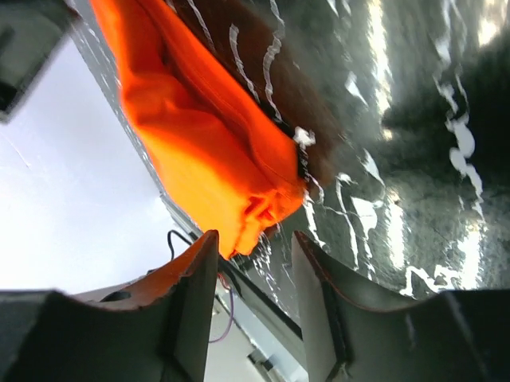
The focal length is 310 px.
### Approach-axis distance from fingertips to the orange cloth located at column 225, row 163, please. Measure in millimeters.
42 mm

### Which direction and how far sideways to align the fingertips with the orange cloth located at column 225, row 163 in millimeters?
16 mm to the left

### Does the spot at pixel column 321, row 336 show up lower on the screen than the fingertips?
yes

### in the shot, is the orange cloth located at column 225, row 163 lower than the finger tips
no

